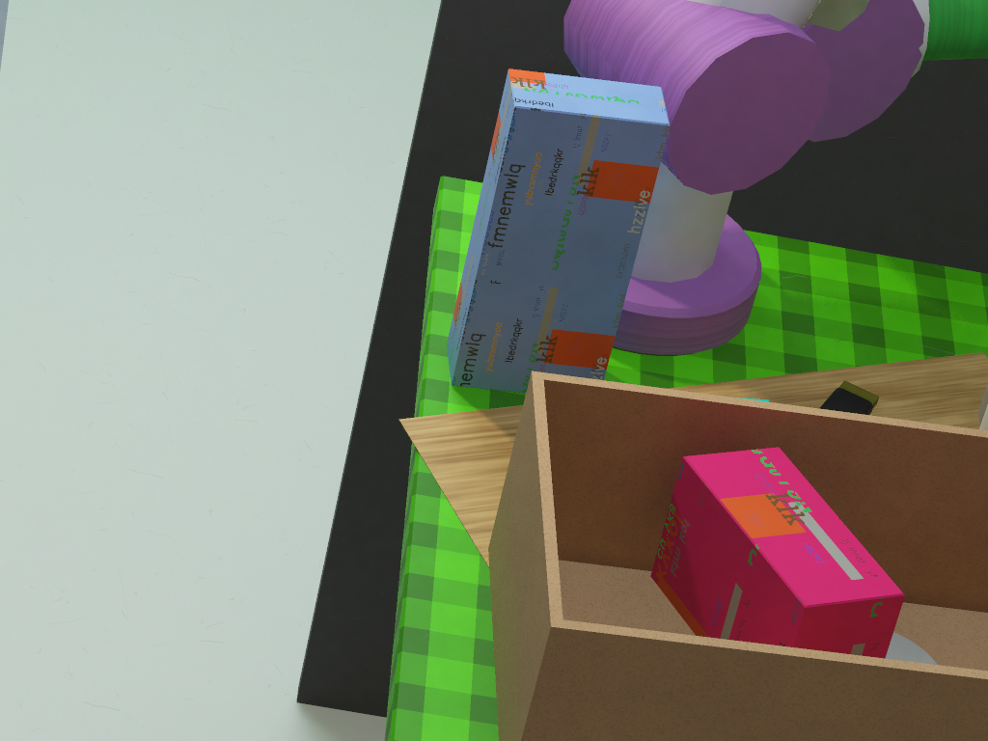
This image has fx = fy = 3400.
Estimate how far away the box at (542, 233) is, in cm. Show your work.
True size ≈ 9.2 cm
Endpoints: (474, 218), (635, 254)
Apparent size = √((635 − 474)² + (254 − 218)²) = 165 px
Distance from the camera = focal length × true size ÷ apparent size = 3400 × 9.2 ÷ 165 = 189.6 cm
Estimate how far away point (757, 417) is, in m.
1.766
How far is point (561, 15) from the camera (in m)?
2.270
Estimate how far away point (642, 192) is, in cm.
186.1
